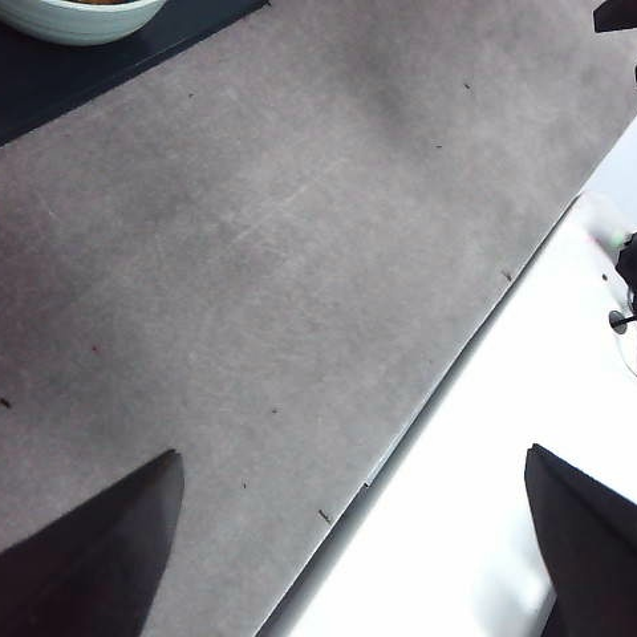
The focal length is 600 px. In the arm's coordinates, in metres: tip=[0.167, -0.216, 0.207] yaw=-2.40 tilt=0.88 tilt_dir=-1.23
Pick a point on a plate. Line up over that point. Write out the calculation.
Plate: at (88, 21)
Spot straight below the gripper: (185, 539)
Error right in the image ≈ -0.083 m
Error up in the image ≈ 0.221 m
Image right, in the arm's axes = (cos(yaw), sin(yaw)) = (cos(-2.40), sin(-2.40)) = (-0.737, -0.675)
Image up, in the arm's axes = (-sin(yaw), cos(yaw)) = (0.675, -0.737)
Move = error right × image right + error up × image up = -0.083 × (-0.737, -0.675) + 0.221 × (0.675, -0.737) = (0.210, -0.107) m
New position = tip + move = (0.167, -0.216) + (0.210, -0.107) = (0.377, -0.323) m
Distance to move = √(0.210² + (-0.107)²) = 0.236 m
Lined up before moving (within 0.02 m)? 0.236 ≥ 0.02, so no
